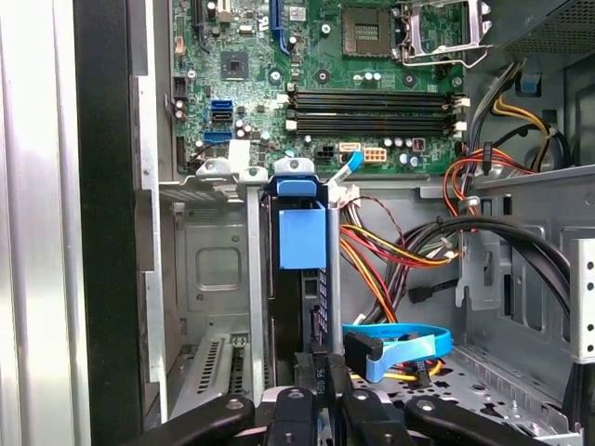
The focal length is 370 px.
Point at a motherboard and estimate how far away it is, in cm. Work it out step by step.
Pixel: (277, 79)
Edges: (172, 87), (462, 87)
Size in the image = 462 - 172 = 290 px
Real size ≈ 24.1 cm
Depth = focal length · real size / size in the image = 370 · 24.1 / 290 = 30.7 cm
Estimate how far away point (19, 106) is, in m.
0.290
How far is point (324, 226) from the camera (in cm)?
16.3
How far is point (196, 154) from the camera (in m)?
0.287
